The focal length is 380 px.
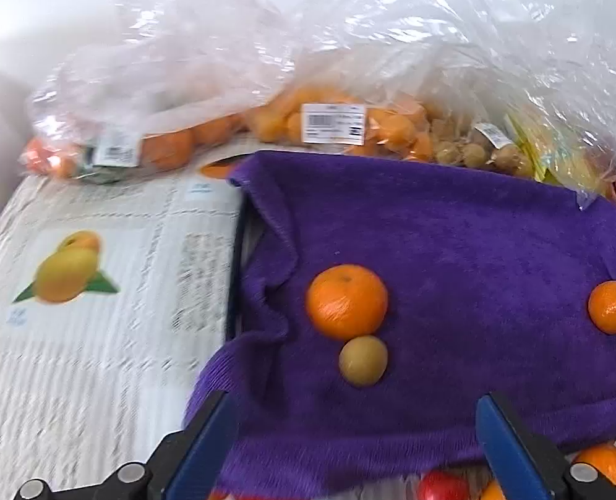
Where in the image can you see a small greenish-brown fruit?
[362, 360]

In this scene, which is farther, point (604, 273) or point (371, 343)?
point (604, 273)

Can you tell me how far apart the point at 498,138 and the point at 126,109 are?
0.323 metres

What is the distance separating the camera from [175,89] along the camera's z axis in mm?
224

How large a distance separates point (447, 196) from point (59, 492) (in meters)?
0.302

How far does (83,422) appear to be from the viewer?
6.43 inches

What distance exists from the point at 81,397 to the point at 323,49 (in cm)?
23.7

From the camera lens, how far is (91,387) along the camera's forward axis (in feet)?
0.583

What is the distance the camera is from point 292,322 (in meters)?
0.209

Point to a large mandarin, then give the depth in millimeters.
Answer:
(347, 301), 188 millimeters

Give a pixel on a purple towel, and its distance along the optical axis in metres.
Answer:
(457, 262), 0.252 metres

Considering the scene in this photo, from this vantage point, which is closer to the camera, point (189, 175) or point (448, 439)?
point (448, 439)

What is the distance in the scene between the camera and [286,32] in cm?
20.5

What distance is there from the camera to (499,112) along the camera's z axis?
1.024 ft

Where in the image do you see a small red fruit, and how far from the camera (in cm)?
[443,491], 13.5 cm

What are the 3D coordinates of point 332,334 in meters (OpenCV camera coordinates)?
(0.012, 0.043, 0.191)

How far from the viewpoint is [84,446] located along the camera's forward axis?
15.4cm

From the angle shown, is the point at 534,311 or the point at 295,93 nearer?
the point at 534,311

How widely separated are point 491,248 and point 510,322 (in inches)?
2.70

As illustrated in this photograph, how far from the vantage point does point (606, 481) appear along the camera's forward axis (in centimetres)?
5.1

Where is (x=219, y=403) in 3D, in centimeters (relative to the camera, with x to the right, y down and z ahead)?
(-2.6, 4.3, 10.1)
